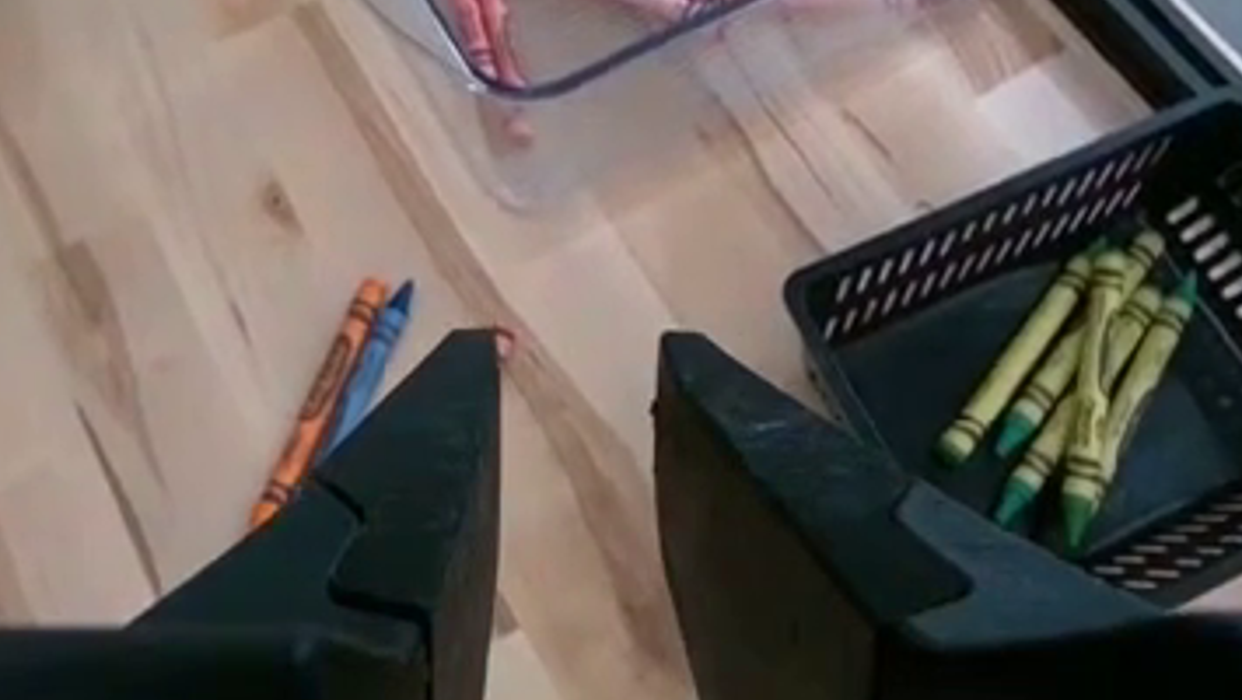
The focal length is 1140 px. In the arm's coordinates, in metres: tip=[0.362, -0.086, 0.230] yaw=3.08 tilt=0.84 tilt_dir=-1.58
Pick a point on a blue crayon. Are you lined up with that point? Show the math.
Blue crayon: pixel (393, 320)
Going straight down, the gripper lands at: (577, 658)
Gap right in the picture ~ -0.053 m
Gap up in the picture ~ 0.097 m
Picture right, in the arm's axes = (cos(yaw), sin(yaw)) = (cos(3.08), sin(3.08)) = (-0.998, 0.062)
Picture up, in the arm's axes = (-sin(yaw), cos(yaw)) = (-0.062, -0.998)
Move = gap right * picture right + gap up * picture up = -0.053 * (-0.998, 0.062) + 0.097 * (-0.062, -0.998) = (0.047, -0.100) m
Goal = tip + move = (0.362, -0.086) + (0.047, -0.100) = (0.409, -0.186) m
Distance to move = sqrt(0.047**2 + (-0.100)**2) = 0.110 m
Lined up (within 0.02 m)? 0.110 >= 0.02, so no
